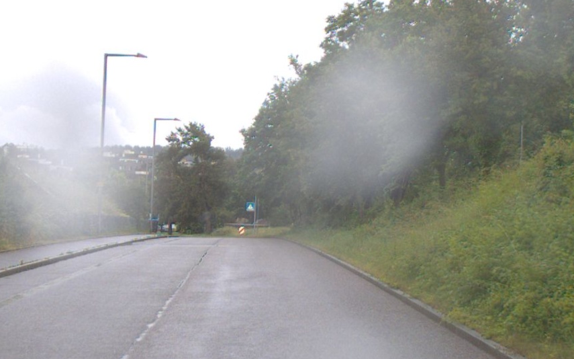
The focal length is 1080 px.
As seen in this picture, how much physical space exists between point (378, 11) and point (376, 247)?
34056 millimetres

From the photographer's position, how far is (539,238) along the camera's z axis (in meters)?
13.4

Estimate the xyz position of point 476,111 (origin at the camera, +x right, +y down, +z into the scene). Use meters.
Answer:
(5.73, -1.93, 32.86)

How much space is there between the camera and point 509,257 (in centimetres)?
1365

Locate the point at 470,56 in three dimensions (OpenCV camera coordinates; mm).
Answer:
(5248, -3350, 31063)

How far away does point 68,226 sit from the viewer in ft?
139

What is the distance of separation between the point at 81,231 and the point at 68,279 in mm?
26075

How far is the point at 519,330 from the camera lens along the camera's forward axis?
38.7 feet

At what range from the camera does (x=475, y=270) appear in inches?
586

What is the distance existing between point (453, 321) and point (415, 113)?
74.0ft

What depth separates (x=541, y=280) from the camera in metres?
12.1

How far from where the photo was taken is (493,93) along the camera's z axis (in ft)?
104

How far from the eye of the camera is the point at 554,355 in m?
9.98

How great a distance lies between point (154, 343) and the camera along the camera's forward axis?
1153 centimetres

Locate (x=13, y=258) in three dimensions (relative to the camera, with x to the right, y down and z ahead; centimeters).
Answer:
(-670, 184, 2640)
